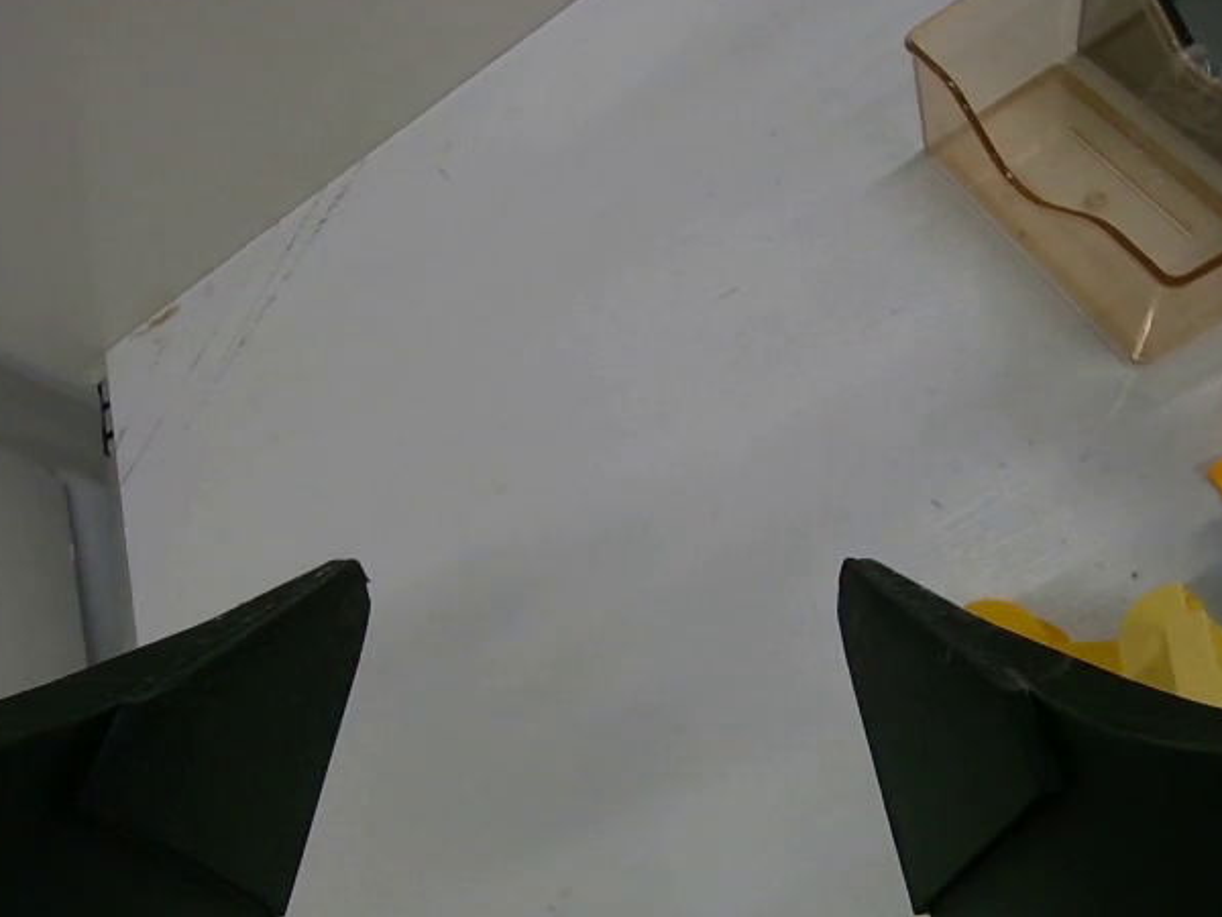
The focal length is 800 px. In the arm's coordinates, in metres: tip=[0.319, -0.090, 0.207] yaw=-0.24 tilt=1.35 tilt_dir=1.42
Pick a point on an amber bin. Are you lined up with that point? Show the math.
Amber bin: at (1066, 106)
Going straight down, the gripper lands at: (799, 727)
Offset right in the image ≈ 0.151 m
Offset up in the image ≈ 0.266 m
Image right, in the arm's axes = (cos(yaw), sin(yaw)) = (cos(-0.24), sin(-0.24)) = (0.971, -0.238)
Image up, in the arm's axes = (-sin(yaw), cos(yaw)) = (0.238, 0.971)
Move = offset right · image right + offset up · image up = 0.151 · (0.971, -0.238) + 0.266 · (0.238, 0.971) = (0.210, 0.222) m
Target = tip + move = (0.319, -0.090) + (0.210, 0.222) = (0.529, 0.132) m
Length of the move = √(0.210² + 0.222²) = 0.306 m
Lined up (within 0.02 m)? 0.306 ≥ 0.02, so no
